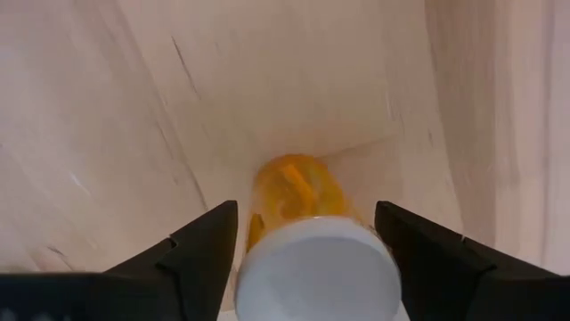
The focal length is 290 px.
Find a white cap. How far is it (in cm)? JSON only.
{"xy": [319, 275], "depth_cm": 7.5}
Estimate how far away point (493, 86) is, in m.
0.125
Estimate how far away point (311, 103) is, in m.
0.123
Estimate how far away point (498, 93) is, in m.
0.127
